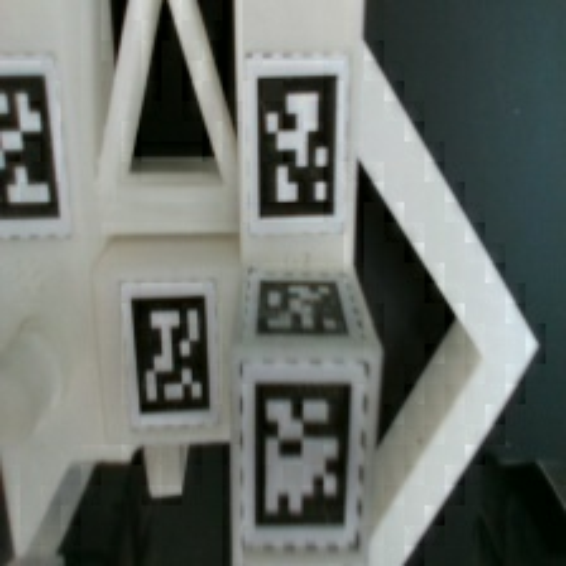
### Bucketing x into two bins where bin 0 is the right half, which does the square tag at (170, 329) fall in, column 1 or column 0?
Column 1.

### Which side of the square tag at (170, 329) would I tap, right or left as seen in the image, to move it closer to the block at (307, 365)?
Left.

